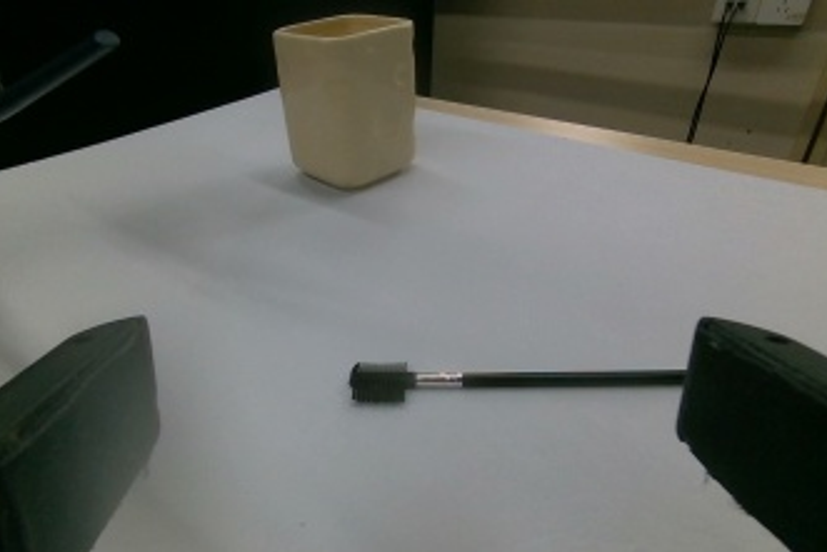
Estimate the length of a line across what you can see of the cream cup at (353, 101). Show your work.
Actual size ≈ 10.0 cm
Edges: (283, 104), (415, 99)
Size in pixels = √((415 - 283)² + (104 - 99)²) = 132 px
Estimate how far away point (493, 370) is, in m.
0.243
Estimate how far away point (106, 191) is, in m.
0.458
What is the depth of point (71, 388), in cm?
6.7
